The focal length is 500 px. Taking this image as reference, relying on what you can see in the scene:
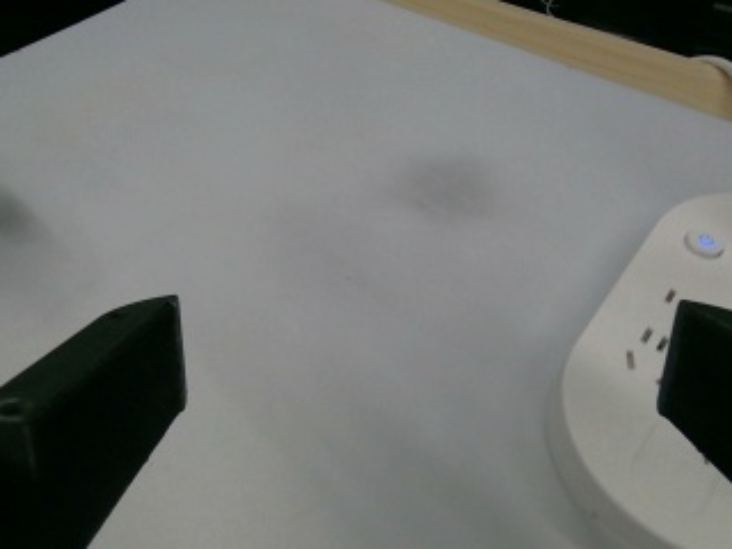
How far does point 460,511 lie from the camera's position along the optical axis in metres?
0.19

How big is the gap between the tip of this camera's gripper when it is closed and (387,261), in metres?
0.16

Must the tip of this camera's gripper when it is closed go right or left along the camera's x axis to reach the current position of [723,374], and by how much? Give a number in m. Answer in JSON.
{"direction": "right", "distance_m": 0.047}

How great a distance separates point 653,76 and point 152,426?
45.9 cm

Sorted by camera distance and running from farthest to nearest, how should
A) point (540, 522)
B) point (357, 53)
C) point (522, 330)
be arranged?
point (357, 53)
point (522, 330)
point (540, 522)

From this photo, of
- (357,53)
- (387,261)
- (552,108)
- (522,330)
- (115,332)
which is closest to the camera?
(115,332)

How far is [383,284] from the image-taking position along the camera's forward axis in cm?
26.1

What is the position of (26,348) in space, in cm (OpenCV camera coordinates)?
(-17.8, 3.9, 26.0)

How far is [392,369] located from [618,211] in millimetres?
157

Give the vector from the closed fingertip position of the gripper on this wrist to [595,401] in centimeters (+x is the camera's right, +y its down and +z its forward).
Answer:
(7.5, 4.0, 7.0)

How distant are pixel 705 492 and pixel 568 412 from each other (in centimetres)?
4.7

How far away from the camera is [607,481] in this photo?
0.545 feet

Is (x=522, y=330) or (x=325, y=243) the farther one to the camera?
(x=325, y=243)

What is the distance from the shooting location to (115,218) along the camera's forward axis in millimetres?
312

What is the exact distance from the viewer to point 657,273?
0.21 m

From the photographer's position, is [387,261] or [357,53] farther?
[357,53]

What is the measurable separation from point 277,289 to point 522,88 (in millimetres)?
227

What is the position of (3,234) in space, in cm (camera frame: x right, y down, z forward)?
(-22.9, -2.5, 31.3)

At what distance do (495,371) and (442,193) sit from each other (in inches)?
4.60

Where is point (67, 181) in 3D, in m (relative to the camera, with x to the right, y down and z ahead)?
(-0.203, -0.063, 0.338)

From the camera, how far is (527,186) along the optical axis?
292 mm

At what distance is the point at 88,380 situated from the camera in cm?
6.5

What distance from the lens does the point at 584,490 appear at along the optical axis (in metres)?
0.18

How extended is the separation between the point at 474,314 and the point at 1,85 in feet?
1.46

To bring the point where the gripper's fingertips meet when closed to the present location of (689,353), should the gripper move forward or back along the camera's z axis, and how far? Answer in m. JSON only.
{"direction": "back", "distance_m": 0.028}

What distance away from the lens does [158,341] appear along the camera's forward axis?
0.08m

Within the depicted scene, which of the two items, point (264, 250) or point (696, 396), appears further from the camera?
point (264, 250)
